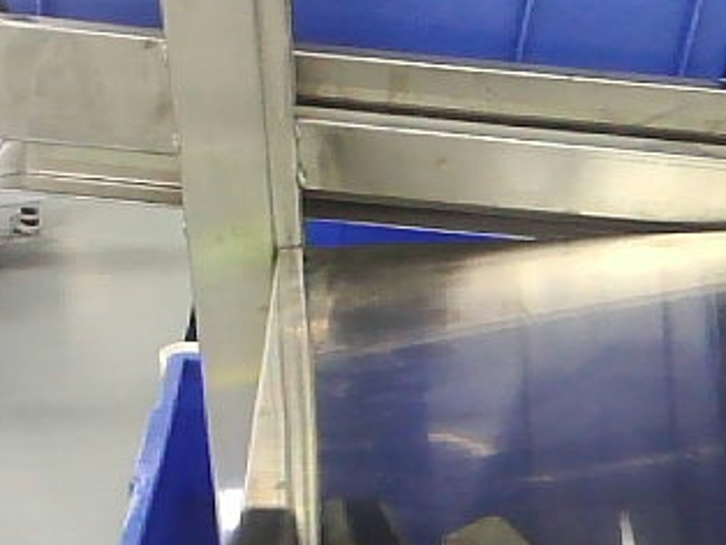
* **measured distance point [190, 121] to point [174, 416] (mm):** 478
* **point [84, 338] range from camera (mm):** 2499
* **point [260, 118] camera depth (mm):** 617
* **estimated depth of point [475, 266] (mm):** 615
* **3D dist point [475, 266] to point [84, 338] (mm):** 2007
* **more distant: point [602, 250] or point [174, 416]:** point [174, 416]
